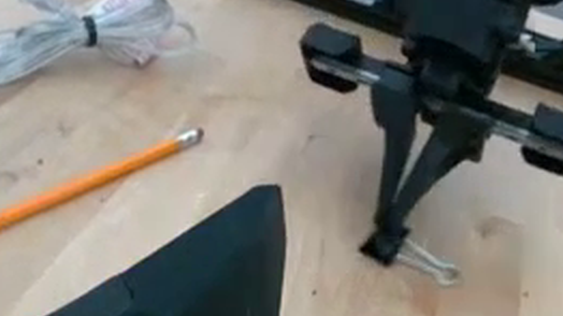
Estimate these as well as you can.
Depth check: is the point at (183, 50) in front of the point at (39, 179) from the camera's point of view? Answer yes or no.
No
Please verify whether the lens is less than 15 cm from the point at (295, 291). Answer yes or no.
No
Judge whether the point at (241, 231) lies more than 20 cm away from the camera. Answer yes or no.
No
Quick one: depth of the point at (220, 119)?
47.4 cm
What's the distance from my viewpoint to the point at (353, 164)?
46.3 cm
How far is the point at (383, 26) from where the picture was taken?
61.7 cm
